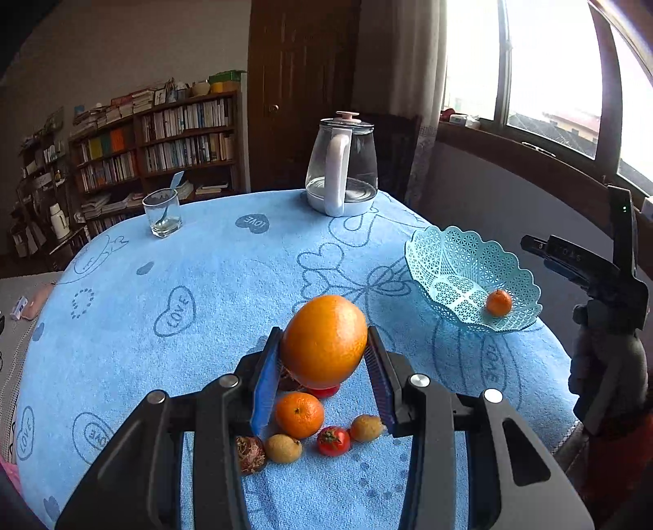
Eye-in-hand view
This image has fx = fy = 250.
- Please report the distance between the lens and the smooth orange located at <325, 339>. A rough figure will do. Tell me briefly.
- Estimated at 10 centimeters.
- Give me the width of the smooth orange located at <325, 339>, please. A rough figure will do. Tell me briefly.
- 3 centimeters, roughly.
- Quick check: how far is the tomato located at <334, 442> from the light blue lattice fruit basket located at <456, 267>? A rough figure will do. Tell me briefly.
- ~33 centimeters
